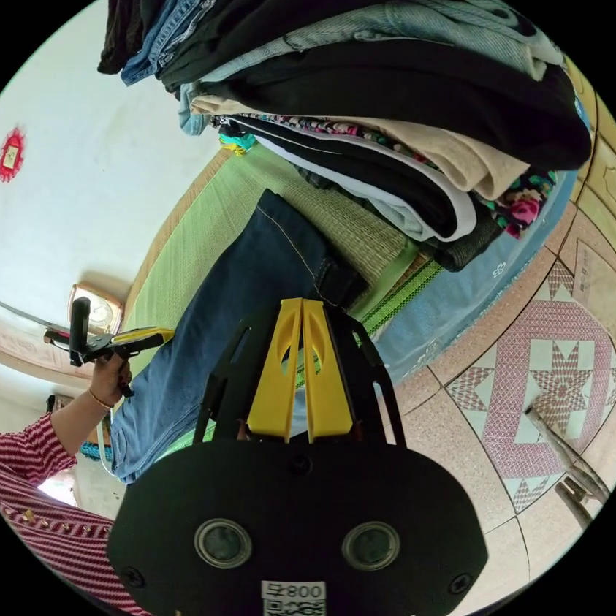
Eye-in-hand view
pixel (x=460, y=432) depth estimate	24.8 in
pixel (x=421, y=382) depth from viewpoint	30.6 in
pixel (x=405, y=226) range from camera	6.8 in
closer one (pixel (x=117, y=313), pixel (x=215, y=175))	pixel (x=215, y=175)
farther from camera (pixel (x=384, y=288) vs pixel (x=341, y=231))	pixel (x=341, y=231)
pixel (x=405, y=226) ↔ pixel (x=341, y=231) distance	4.5 in
